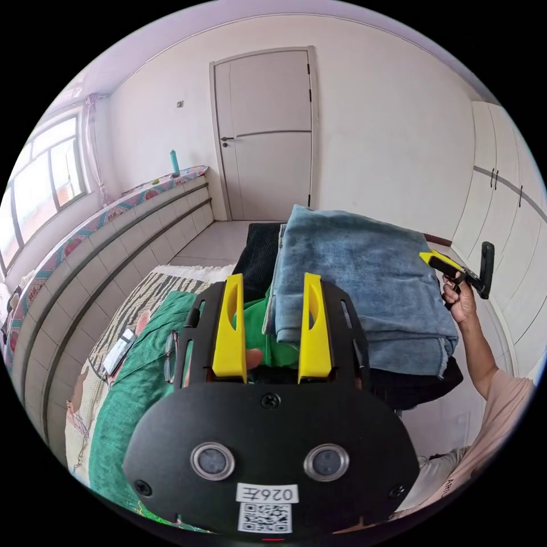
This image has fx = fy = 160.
What's the camera depth reading for pixel <219, 331> (millimeters)? Digits only. 77
Does pixel <258, 408> appear deeper in the image than pixel <230, 213>? Yes or no? No
So how far away from us is pixel <233, 193> in this picture (millimeters)? Digits only. 1803
Could you work out the distance between pixel <233, 193> and pixel <219, 331> (millimeters)? Digits only. 2098
In this image, which is closer: pixel <190, 278> or pixel <310, 139>? pixel <190, 278>
How much is the distance from pixel <310, 139> to pixel <258, 408> (millimeters)? Digits only. 1925
How far does pixel <230, 213> sit from pixel <203, 282> (millimeters)? Digits only. 1701
What's the depth to pixel <203, 282> (millimeters)? Digits only. 593
